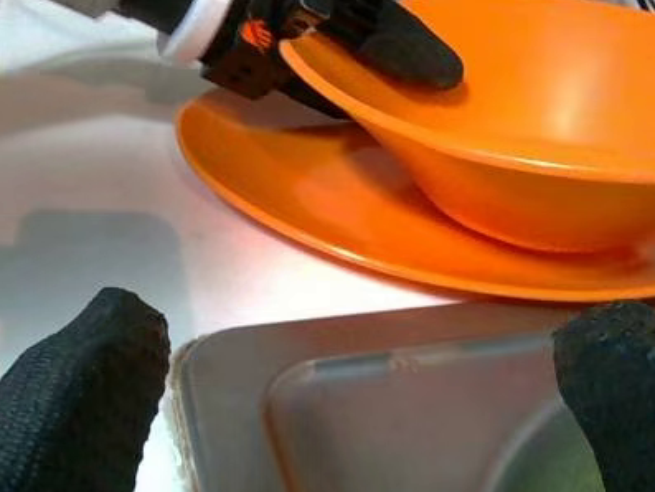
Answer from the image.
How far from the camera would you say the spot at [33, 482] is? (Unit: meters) Close to 0.061 meters.
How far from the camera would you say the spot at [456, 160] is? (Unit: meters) Close to 0.193 meters.
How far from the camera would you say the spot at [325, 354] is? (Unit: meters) Close to 0.172 meters.
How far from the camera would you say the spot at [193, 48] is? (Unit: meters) Close to 0.245 meters.
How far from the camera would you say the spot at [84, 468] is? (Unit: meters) Close to 0.069 meters.
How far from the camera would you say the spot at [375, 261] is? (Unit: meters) Close to 0.206 meters.
